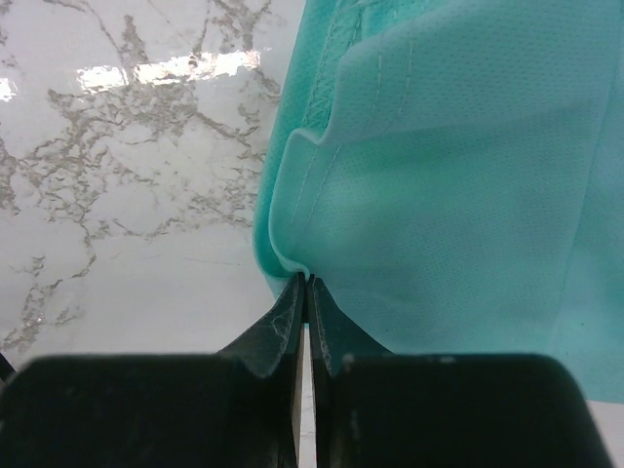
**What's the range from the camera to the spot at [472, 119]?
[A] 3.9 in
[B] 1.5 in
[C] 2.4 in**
A

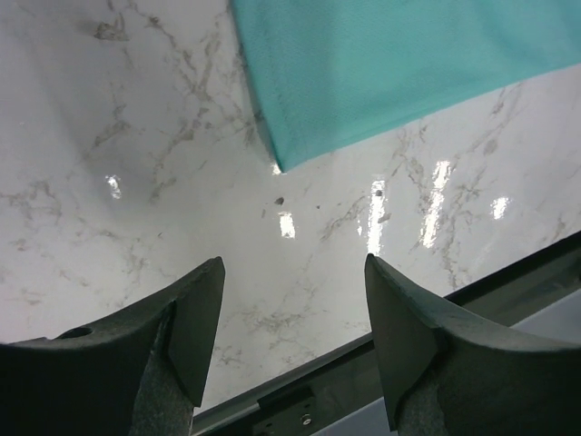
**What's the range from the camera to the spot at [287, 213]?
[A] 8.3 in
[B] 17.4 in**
A

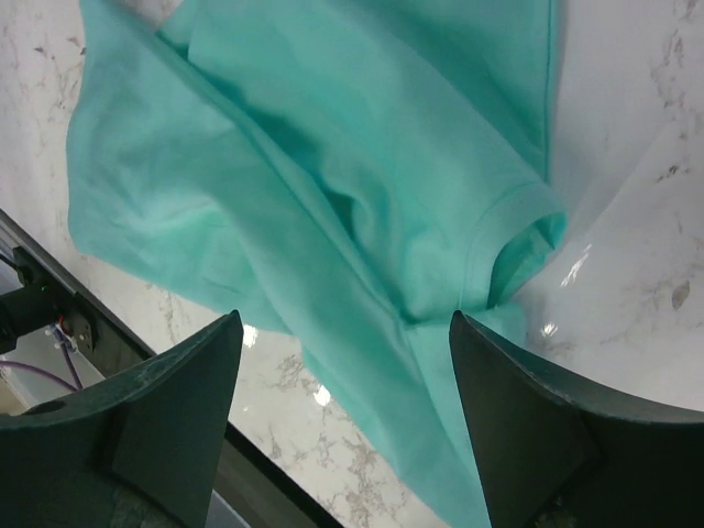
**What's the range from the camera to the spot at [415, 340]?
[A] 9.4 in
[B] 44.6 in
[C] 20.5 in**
A

